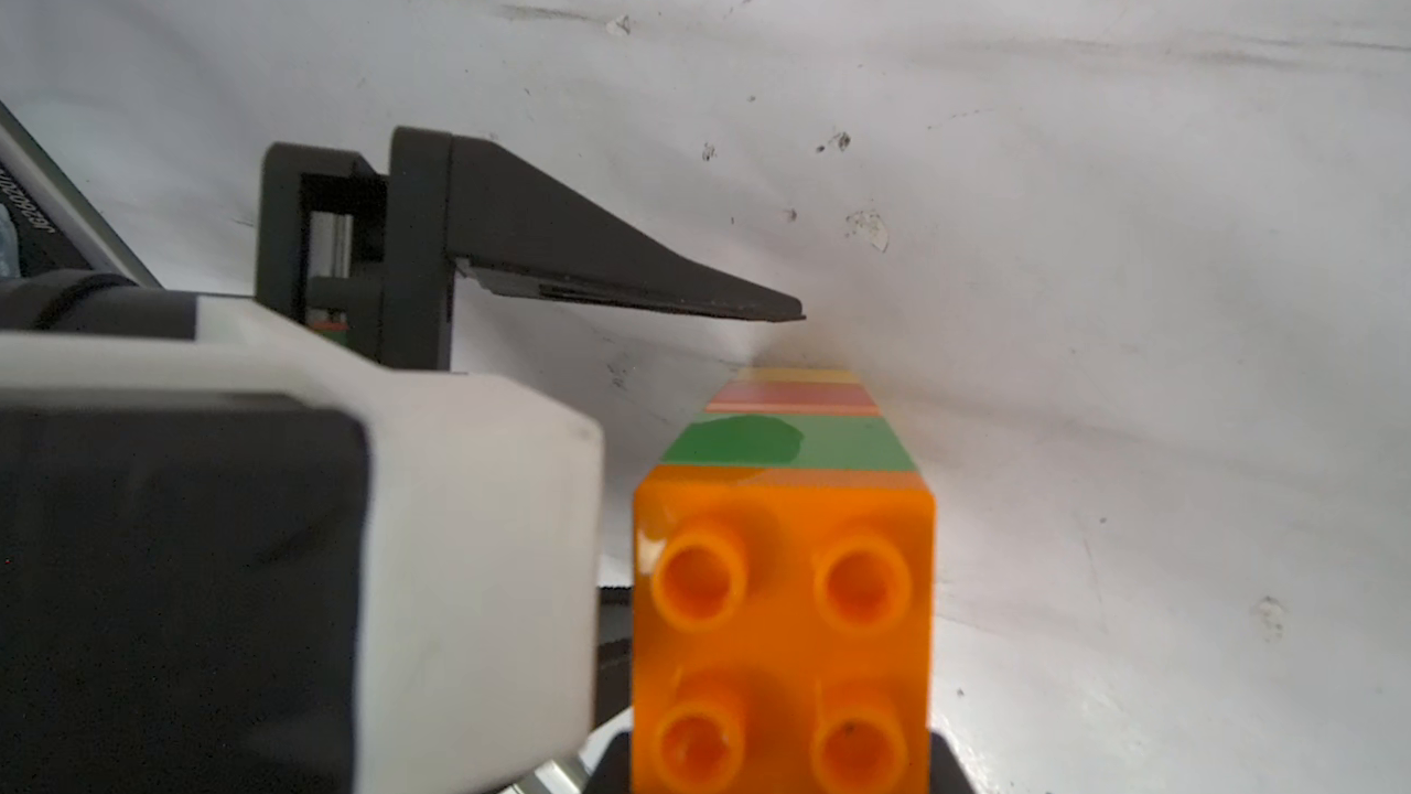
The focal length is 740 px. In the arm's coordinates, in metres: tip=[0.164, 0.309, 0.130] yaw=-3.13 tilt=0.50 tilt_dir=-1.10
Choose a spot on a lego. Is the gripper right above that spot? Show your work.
Lego: at (785, 603)
Spot straight below the gripper: (779, 791)
Gap right in the picture: about 0.004 m
Gap up in the picture: about 0.029 m
Picture right, in the arm's axes = (cos(yaw), sin(yaw)) = (cos(-3.13), sin(-3.13)) = (-1.000, -0.012)
Picture up, in the arm's axes = (-sin(yaw), cos(yaw)) = (0.012, -1.000)
Move = gap right * picture right + gap up * picture up = 0.004 * (-1.000, -0.012) + 0.029 * (0.012, -1.000) = (-0.004, -0.029) m
New position = tip + move = (0.164, 0.309) + (-0.004, -0.029) = (0.160, 0.280) m
Distance to move = sqrt((-0.004)^2 + (-0.029)^2) = 0.029 m
Lined up (within 0.02 m)? 0.029 >= 0.02, so no
